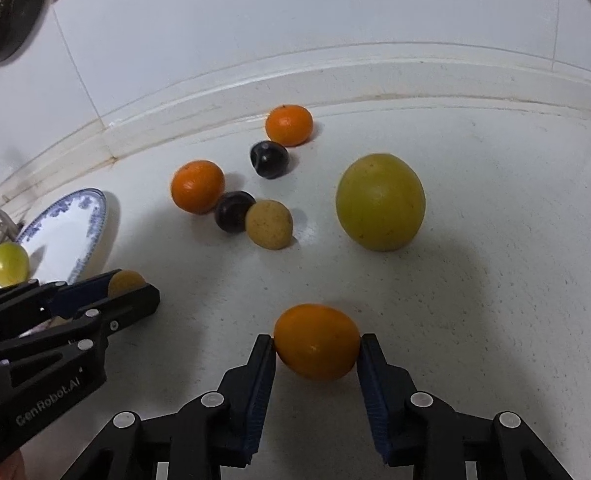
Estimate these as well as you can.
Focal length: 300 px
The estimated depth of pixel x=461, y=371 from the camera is 11.0 cm.
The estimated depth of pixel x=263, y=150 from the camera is 21.4 cm.
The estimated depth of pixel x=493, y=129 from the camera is 23.1 cm.
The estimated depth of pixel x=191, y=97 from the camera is 30.0 cm.
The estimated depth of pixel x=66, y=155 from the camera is 33.2 cm.
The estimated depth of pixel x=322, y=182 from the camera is 21.5 cm.
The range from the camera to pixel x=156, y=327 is 15.9 cm.
